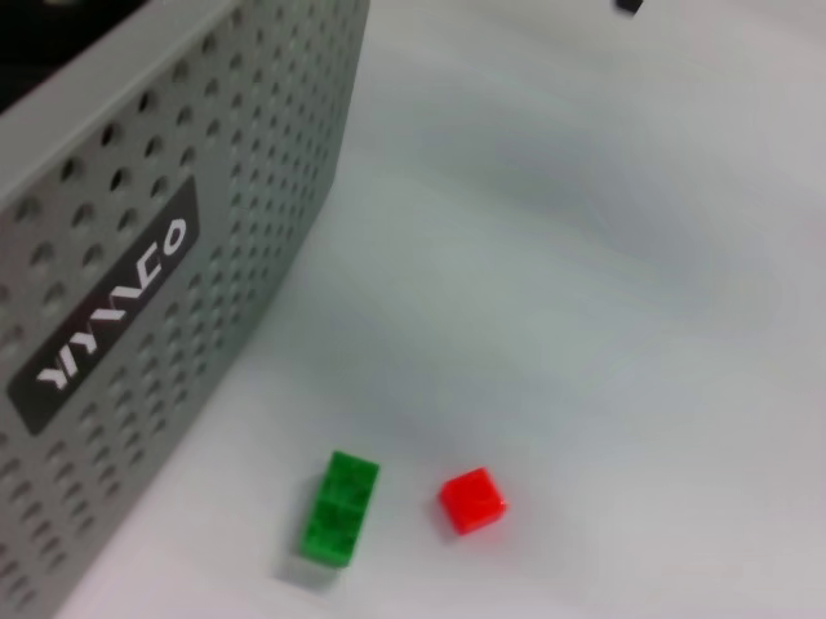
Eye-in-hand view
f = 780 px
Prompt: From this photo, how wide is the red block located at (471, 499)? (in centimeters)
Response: 1.7

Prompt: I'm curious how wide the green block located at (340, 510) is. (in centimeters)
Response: 1.5

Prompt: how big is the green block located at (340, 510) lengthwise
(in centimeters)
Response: 3.2

